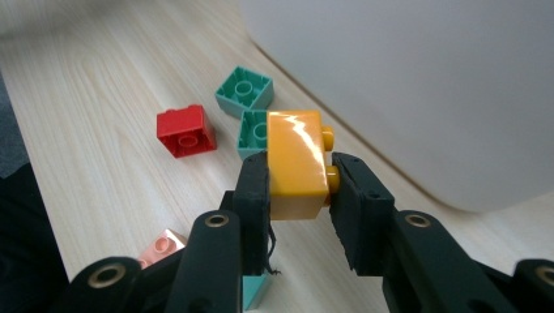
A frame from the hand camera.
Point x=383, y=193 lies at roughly 3 inches from the camera.
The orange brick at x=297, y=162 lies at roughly 4 inches from the camera.
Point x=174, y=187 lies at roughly 8 inches from the camera.
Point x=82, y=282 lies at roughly 2 inches from the camera.
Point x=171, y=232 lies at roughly 7 inches from the camera.
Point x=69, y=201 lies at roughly 8 inches from the camera.
